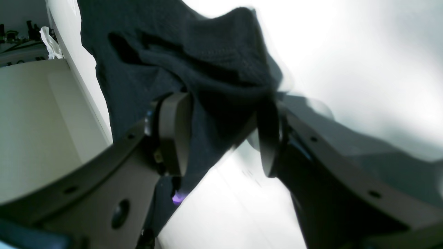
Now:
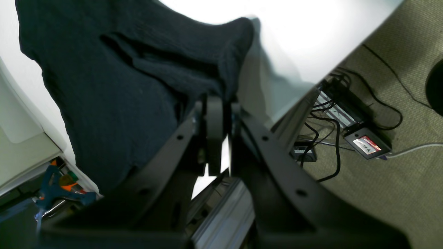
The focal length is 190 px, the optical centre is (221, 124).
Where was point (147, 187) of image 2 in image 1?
on the gripper
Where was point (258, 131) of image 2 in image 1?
on the gripper
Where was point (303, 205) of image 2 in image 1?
on the gripper
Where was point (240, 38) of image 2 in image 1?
moved
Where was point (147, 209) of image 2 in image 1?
on the gripper
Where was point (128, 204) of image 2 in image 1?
on the gripper
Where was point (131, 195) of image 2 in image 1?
on the gripper
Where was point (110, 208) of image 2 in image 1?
on the gripper
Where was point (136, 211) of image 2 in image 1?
on the gripper
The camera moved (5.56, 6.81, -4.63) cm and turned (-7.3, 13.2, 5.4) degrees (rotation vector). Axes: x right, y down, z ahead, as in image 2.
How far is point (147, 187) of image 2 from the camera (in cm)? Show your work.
Same point in image 1: it moves with the camera, so can't triangulate
Depth by eye ≈ 5.9 cm
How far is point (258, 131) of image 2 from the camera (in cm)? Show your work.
Same point in image 1: it moves with the camera, so can't triangulate
Depth by eye ≈ 8.7 cm
